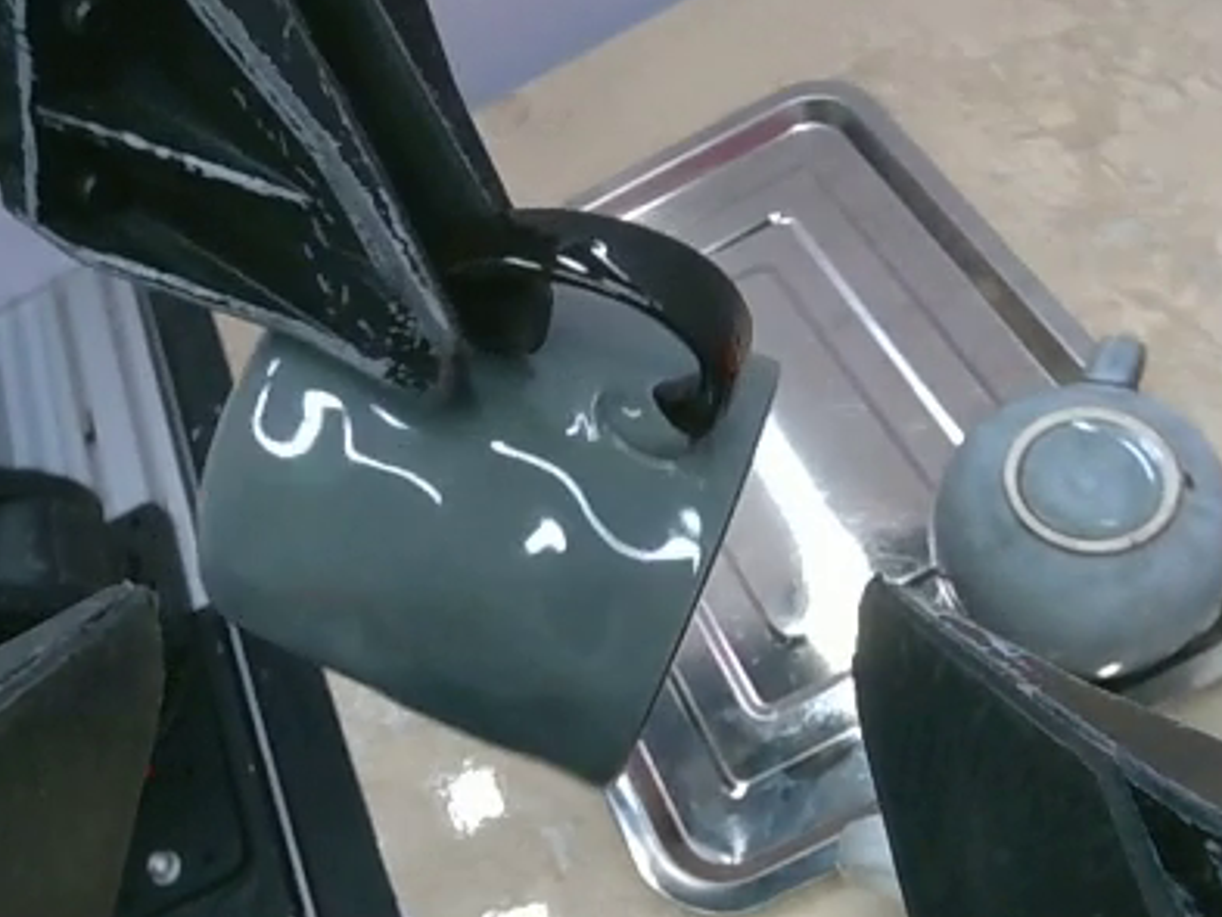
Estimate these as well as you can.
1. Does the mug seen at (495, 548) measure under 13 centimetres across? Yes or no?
yes
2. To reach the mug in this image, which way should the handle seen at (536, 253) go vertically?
down
